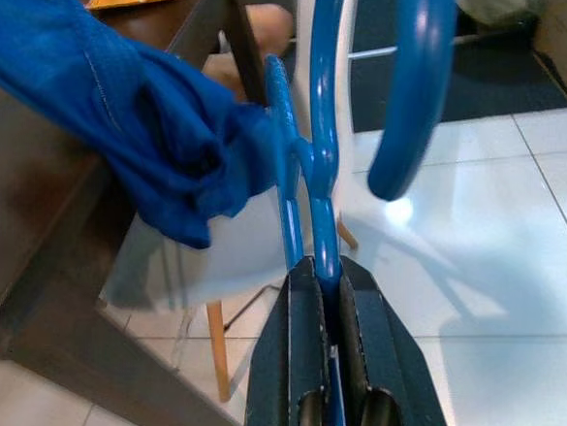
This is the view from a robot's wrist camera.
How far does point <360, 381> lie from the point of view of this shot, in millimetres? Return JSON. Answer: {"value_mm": 68}
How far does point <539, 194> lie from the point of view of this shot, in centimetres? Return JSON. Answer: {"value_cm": 101}
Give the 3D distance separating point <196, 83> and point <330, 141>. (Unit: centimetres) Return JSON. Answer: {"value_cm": 32}
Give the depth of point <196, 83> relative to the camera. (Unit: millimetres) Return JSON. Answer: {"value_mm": 378}
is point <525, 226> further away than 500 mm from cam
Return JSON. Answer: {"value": true}
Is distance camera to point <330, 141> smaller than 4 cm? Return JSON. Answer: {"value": false}
